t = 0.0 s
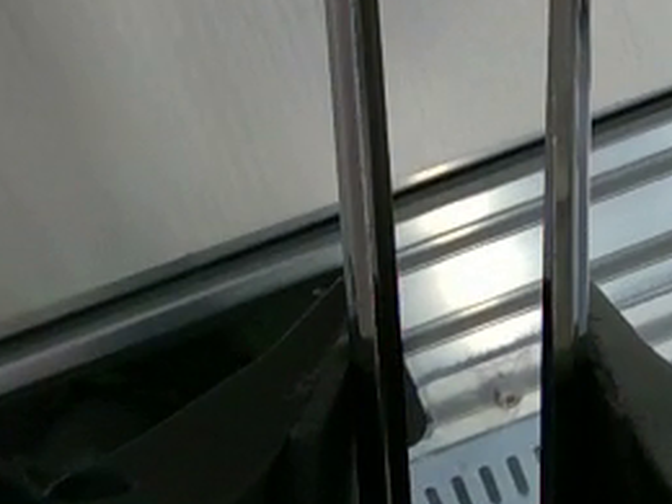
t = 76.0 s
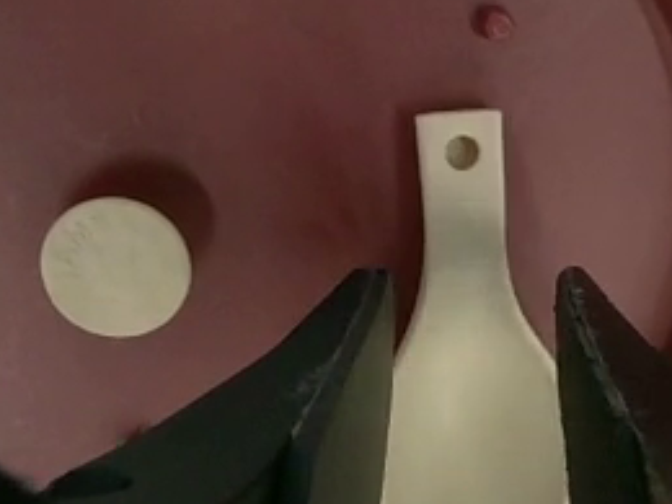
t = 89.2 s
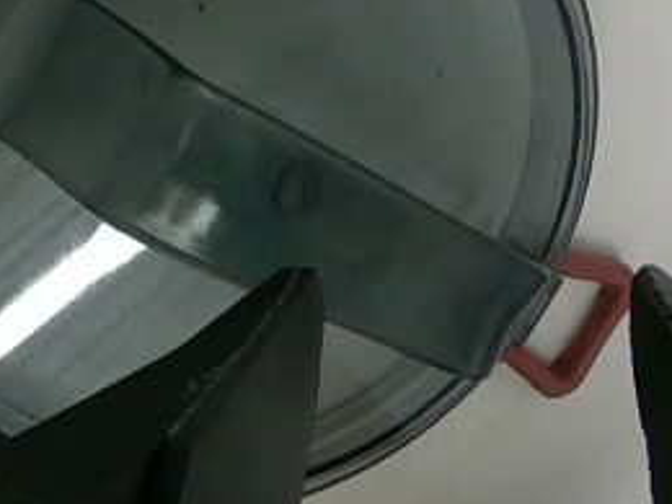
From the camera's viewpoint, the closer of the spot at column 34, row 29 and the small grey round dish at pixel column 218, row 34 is the spot at column 34, row 29.
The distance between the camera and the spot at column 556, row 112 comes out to 21 cm.
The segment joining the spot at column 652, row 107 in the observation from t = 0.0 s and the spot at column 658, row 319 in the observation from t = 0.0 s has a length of 8 cm.
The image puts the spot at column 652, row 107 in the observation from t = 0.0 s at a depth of 34 cm.
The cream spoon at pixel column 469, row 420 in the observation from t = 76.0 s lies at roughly 16 cm from the camera.
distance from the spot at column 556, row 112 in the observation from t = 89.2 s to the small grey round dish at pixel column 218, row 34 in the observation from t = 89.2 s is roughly 7 cm
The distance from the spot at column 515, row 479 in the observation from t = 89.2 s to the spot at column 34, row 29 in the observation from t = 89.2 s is 18 cm.
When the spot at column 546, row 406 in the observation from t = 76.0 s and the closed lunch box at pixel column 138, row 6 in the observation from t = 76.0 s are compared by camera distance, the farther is the spot at column 546, row 406 in the observation from t = 76.0 s.
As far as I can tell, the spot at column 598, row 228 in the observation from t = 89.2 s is 25 cm from the camera.
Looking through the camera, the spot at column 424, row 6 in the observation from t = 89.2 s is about 20 cm away.
